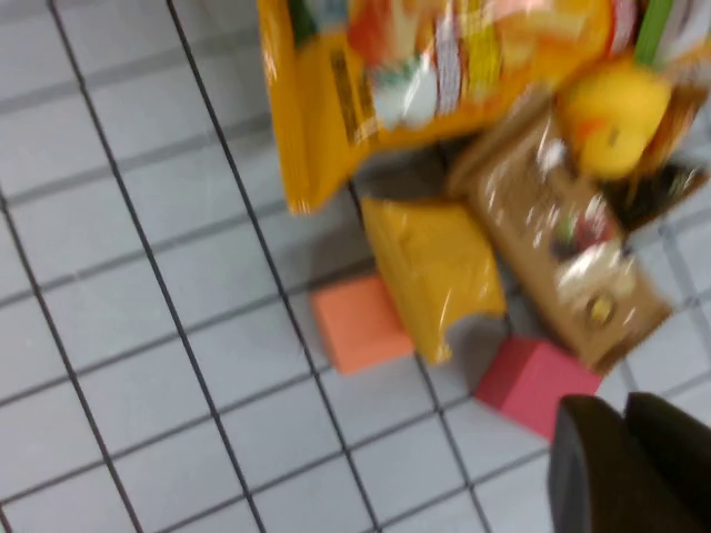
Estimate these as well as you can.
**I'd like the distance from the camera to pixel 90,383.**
~294 millimetres

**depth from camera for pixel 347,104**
~260 millimetres

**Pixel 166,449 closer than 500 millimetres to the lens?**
Yes

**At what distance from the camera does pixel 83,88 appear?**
~296 millimetres

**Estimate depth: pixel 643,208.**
~326 millimetres

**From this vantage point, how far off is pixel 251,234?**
~309 millimetres

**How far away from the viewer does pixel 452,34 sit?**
~255 millimetres

